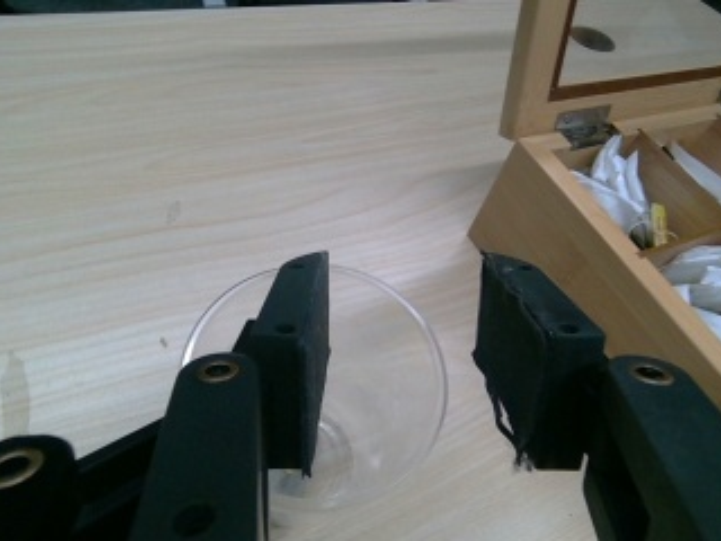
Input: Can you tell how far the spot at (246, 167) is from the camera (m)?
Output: The camera is separated from the spot at (246, 167) by 0.304m.
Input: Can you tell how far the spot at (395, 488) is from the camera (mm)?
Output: From the lens, the spot at (395, 488) is about 206mm away.
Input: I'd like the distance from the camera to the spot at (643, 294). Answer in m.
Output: From the viewpoint of this photo, the spot at (643, 294) is 0.199m away.
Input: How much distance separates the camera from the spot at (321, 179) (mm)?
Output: Along the camera's viewing axis, the spot at (321, 179) is 309mm out.
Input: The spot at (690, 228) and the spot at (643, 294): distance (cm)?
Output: The direct distance between the spot at (690, 228) and the spot at (643, 294) works out to 8.1cm.
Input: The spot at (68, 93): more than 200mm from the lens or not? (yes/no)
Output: yes
